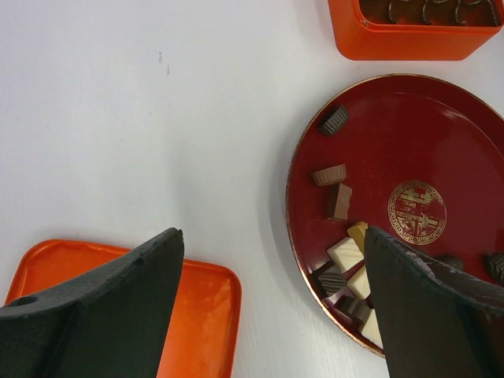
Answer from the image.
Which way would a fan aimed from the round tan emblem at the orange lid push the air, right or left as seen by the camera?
left
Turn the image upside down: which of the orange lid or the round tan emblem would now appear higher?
the orange lid
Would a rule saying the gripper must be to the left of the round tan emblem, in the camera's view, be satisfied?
yes
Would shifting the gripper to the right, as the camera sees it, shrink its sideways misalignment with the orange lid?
no
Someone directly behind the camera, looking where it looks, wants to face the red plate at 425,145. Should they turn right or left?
right
